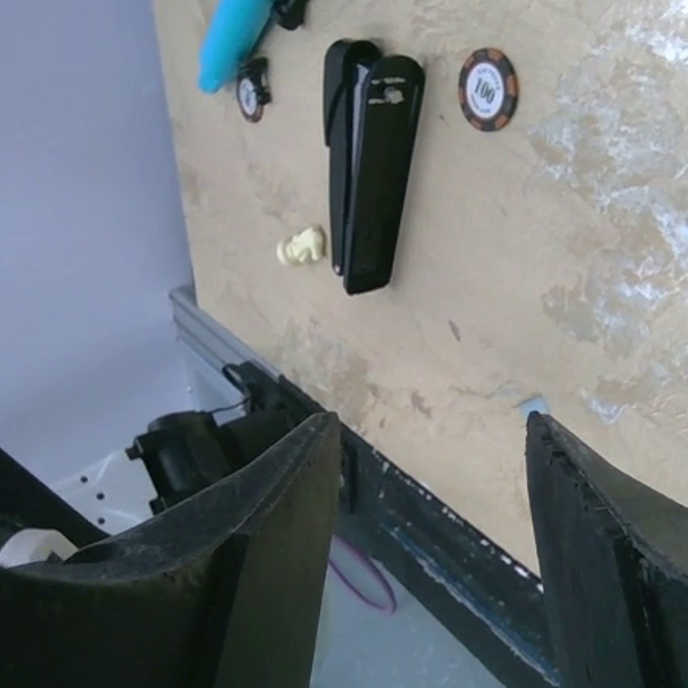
1. Along the line the hand is pointing, how far ahead of the fingertips does the poker chip at (487,79) lie? Use millimeters. Reply in plain English.
Roughly 241 millimeters.
2. What distance is the stapler at (374,81) from the camera at? Use millimeters. Reply in plain English.
Roughly 361 millimeters.
3. gripper to the poker chip at (487,79): go left or go right? Reply in plain English.
Right.
4. Left or right of the gripper: the stapler at (374,81)? Reply in plain English.
The answer is left.
